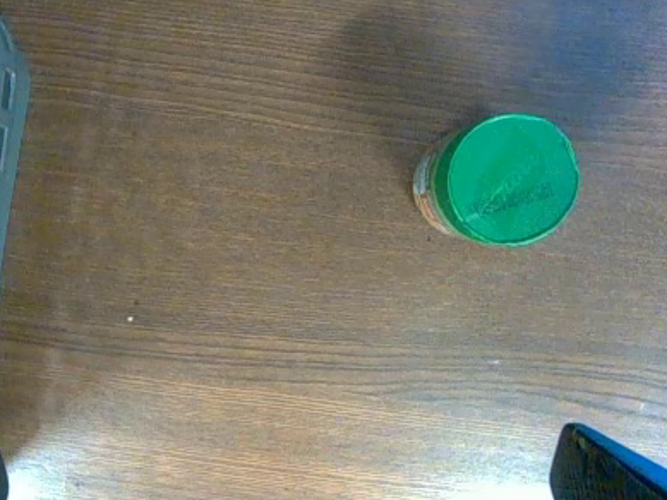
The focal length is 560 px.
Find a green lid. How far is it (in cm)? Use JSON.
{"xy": [508, 166], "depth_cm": 27.6}
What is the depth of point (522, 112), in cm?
35.4
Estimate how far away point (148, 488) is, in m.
0.39
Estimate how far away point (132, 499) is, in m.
0.39
